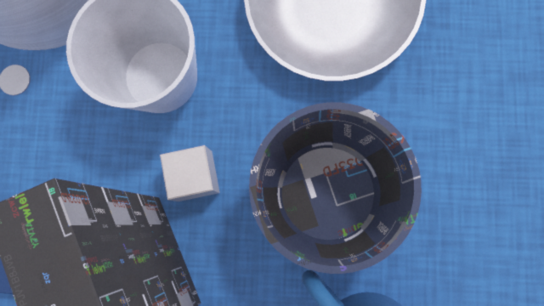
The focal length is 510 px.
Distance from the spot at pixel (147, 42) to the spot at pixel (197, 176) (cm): 12.2
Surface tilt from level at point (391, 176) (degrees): 79
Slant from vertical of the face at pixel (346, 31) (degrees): 90
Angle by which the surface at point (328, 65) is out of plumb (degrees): 52
